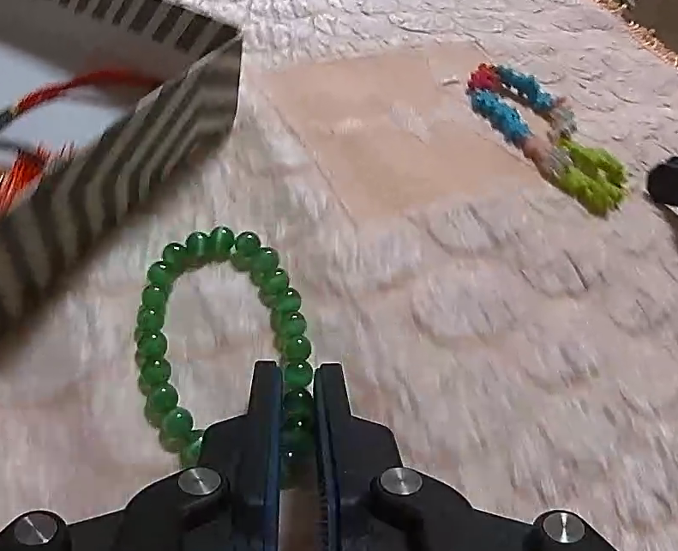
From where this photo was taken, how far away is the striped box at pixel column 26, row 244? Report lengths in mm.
111 mm.
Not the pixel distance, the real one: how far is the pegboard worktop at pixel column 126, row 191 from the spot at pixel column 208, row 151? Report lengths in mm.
I can't spot any pegboard worktop.
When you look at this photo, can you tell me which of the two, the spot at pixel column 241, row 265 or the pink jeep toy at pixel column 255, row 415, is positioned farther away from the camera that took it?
I can't tell, because I don't see any pink jeep toy.
